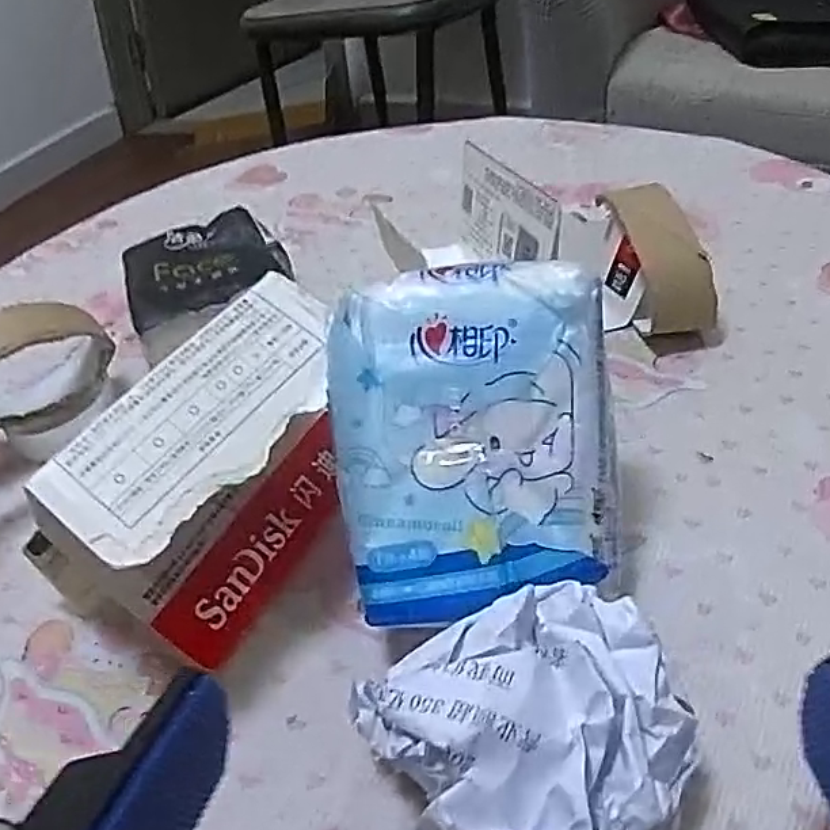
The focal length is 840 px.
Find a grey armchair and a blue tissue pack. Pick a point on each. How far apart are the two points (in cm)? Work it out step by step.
Grey armchair: pixel (787, 68), depth ≈ 105.4 cm
Blue tissue pack: pixel (475, 434), depth ≈ 16.6 cm
Difference across the image ≈ 65.8 cm
Depth difference = 105.4 - 16.6 = 88.8 cm
Straight-line distance = √(difference across the image² + depth difference²) = √(65.8² + 88.8²) = 110.5 cm
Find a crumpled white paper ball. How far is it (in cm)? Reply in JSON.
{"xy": [536, 746], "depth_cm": 12.0}
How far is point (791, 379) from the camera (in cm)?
24.0
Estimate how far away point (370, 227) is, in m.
0.34
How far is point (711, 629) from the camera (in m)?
0.17
